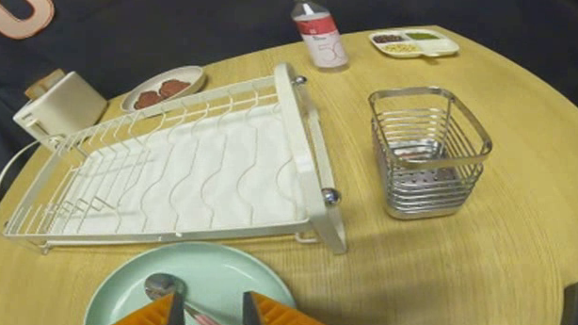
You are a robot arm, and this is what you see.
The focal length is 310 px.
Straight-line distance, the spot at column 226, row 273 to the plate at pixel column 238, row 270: 1.2 centimetres.
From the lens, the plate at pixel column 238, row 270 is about 25.8 centimetres away.
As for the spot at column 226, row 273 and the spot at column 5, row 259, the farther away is the spot at column 5, row 259.
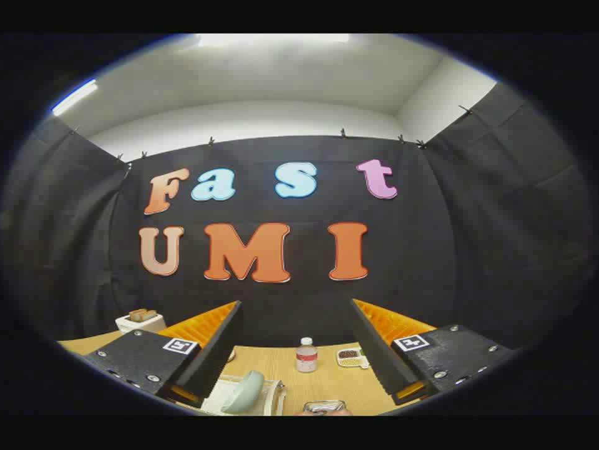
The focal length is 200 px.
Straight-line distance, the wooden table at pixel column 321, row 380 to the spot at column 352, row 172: 89.9 centimetres.
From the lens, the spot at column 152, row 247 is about 71.0 centimetres away.
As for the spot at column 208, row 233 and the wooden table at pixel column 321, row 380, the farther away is the spot at column 208, row 233.
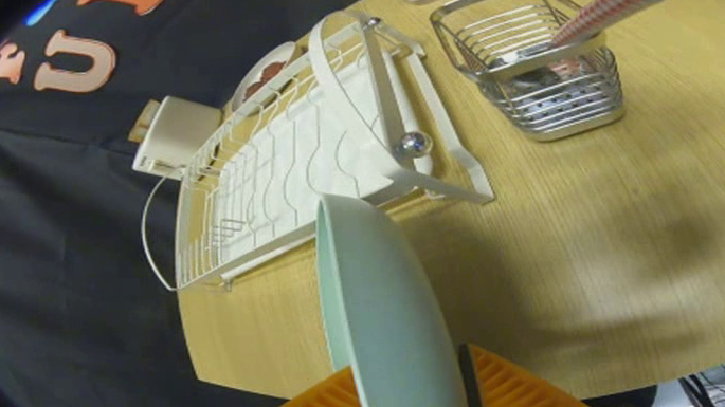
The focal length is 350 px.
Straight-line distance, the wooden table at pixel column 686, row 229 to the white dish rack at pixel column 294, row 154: 41.0 centimetres.
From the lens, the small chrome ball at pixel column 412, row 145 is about 17.5 centimetres away.
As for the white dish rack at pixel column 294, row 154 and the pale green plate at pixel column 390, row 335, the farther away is the white dish rack.
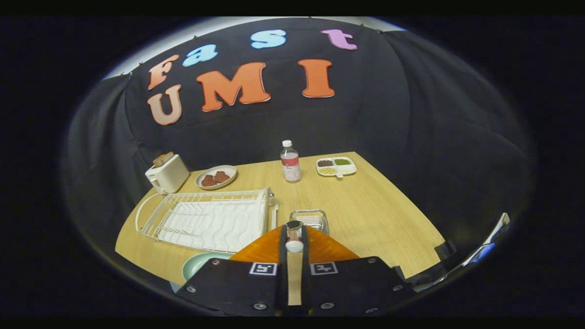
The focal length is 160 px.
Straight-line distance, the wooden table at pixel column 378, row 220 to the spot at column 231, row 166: 64.1 centimetres.
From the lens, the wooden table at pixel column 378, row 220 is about 37.3 centimetres away.
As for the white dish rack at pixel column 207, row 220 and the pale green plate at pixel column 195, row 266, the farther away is the white dish rack.
